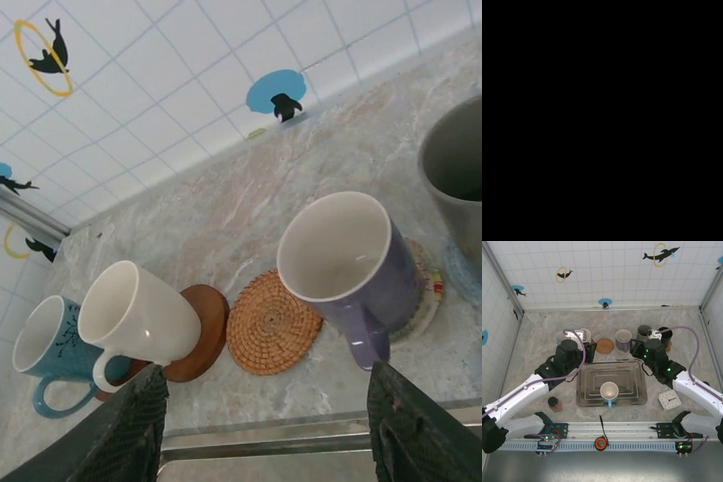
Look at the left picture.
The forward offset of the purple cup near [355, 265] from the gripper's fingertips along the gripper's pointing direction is 23.4 cm.
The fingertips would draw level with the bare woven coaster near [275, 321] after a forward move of 23.5 cm.
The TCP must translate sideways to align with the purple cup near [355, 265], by 8.1 cm right.
